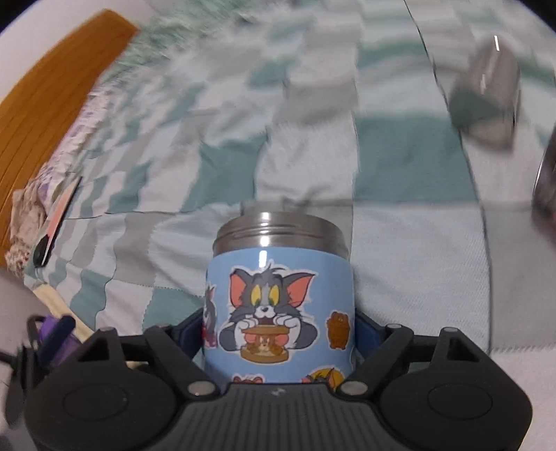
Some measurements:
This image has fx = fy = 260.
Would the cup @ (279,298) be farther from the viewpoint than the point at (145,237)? No.
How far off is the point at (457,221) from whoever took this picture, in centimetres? 15.1
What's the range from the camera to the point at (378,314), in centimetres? 14.6
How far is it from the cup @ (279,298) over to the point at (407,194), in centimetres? 13.4
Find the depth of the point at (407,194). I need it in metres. 0.175
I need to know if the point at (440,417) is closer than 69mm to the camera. Yes.
